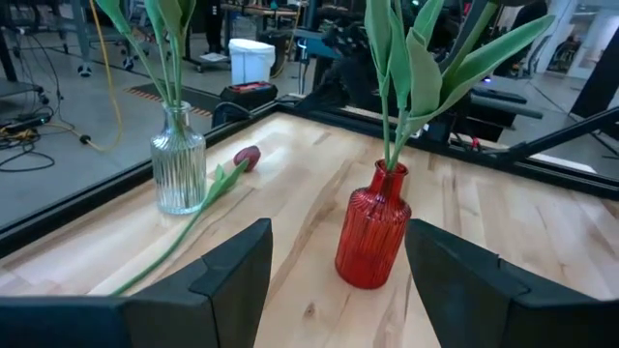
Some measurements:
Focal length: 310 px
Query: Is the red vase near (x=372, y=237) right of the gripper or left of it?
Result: Right.
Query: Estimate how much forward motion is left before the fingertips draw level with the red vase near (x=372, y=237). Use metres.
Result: ~0.152 m.
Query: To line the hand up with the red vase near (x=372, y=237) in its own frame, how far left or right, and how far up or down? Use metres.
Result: Right: 0.044 m and down: 0.093 m.
